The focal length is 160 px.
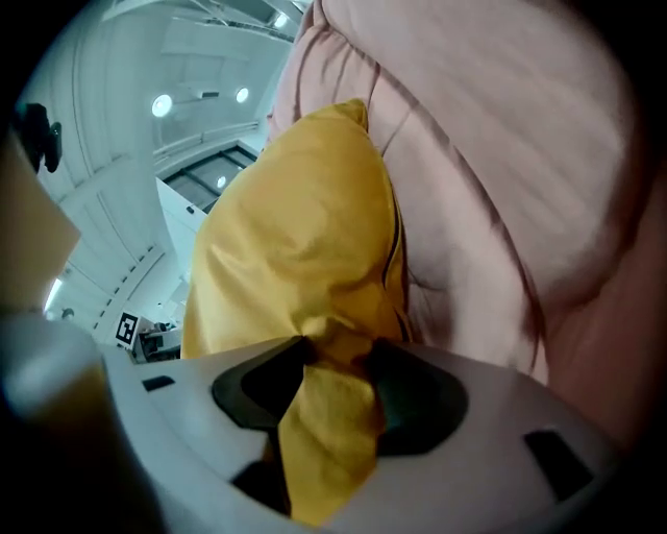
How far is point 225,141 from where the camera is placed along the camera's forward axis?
3.649 meters

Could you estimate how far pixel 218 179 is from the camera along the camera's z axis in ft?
11.571

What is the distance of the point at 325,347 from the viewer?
87 mm

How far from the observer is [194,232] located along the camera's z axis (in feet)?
8.109

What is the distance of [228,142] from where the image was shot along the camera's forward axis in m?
3.754

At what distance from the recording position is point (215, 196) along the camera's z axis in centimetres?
331.7

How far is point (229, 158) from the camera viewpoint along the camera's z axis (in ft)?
13.216

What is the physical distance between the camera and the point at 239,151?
432.3 cm

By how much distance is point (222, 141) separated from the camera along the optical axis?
11.731 ft
